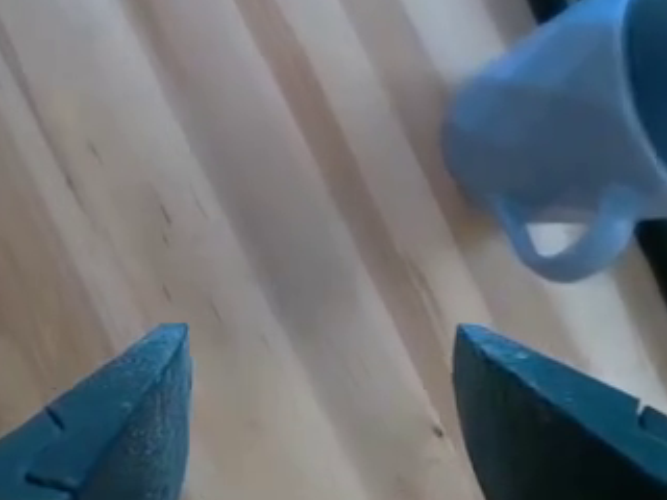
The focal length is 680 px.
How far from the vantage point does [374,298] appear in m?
0.28

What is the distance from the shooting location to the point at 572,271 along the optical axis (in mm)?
226

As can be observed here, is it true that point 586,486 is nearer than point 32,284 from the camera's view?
Yes

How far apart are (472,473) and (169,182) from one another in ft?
0.57

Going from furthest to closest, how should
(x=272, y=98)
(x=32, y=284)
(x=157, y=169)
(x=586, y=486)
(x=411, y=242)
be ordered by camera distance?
(x=411, y=242), (x=272, y=98), (x=157, y=169), (x=32, y=284), (x=586, y=486)

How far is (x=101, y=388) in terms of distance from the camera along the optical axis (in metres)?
0.08

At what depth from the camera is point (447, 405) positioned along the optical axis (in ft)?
0.95

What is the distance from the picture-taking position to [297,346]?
0.26 meters

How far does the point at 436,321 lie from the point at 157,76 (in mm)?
150

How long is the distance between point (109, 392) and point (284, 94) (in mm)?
204

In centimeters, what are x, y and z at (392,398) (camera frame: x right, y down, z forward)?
(2.3, 5.9, 27.7)

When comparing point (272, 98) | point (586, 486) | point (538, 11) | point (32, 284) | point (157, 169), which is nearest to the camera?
point (586, 486)

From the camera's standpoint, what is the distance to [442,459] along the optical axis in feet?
0.94

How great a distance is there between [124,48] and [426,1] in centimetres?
13.8

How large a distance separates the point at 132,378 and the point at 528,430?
4.9cm

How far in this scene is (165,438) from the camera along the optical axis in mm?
87

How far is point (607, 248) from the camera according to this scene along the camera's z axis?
8.66 inches

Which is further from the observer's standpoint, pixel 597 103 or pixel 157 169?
pixel 157 169

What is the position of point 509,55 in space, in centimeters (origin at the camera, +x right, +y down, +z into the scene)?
(6.7, -7.6, 26.9)

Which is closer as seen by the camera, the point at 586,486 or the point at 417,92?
the point at 586,486

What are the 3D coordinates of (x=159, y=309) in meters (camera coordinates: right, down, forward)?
(-0.062, 0.021, 0.235)

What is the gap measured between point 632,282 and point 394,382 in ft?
0.46

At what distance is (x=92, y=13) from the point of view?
0.23 metres
